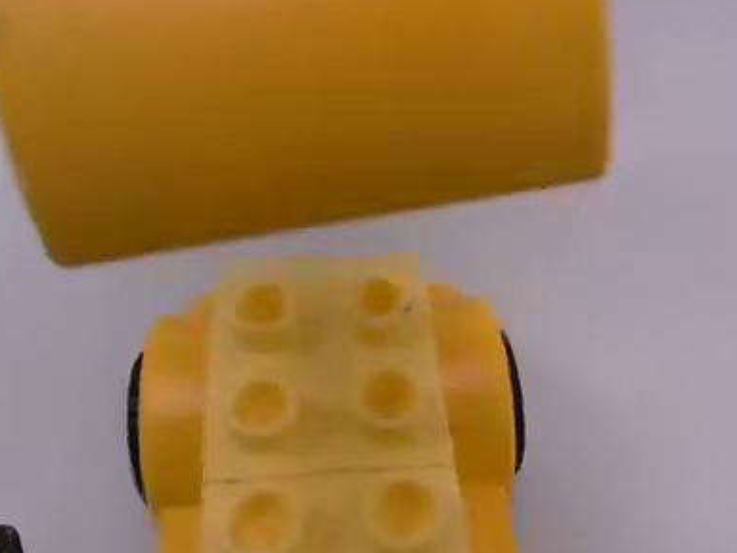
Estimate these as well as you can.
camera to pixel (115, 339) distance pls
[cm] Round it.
Pixel (115, 339) sits about 16 centimetres away.
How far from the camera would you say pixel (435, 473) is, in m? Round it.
I'd estimate 0.09 metres.
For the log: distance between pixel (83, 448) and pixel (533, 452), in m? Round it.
It's about 0.08 metres.
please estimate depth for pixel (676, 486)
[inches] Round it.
It's 5 inches away.
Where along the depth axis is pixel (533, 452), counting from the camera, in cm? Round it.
Close to 14 centimetres.
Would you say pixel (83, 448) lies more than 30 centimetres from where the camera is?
no
